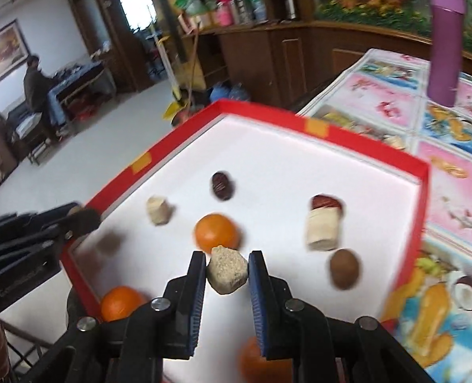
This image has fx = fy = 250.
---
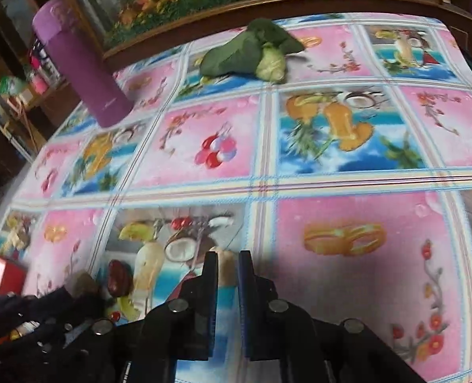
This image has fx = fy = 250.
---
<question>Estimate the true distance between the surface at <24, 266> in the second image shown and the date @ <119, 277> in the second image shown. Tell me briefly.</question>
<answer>Looks like 19 centimeters.</answer>
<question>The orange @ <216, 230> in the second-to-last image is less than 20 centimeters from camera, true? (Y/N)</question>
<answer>Y</answer>
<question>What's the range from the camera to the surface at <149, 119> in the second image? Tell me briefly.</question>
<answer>Close to 31 centimeters.</answer>
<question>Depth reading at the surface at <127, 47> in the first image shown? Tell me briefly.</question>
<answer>Roughly 282 centimeters.</answer>
